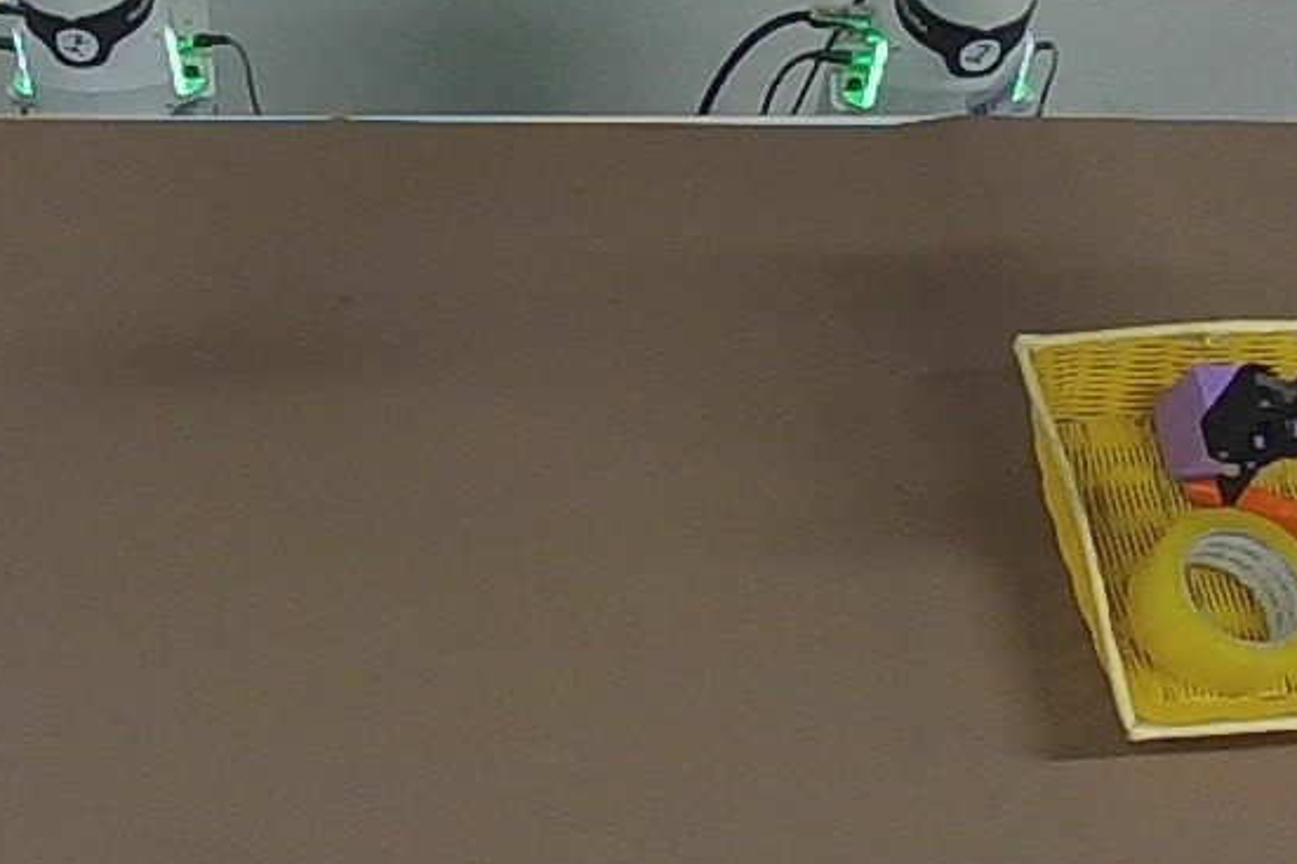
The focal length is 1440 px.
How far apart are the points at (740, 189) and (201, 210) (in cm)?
44.7
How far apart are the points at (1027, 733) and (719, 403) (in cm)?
31.1
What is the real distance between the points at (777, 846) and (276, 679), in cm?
33.3
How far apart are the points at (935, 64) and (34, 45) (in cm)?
83.1
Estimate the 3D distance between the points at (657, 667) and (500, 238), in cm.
39.0
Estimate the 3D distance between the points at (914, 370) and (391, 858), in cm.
53.3
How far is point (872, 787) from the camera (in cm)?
90.3
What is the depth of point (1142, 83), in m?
2.057
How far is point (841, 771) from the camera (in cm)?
91.0
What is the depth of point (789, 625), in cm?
96.8
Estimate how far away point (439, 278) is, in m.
1.143
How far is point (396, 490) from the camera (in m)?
1.026
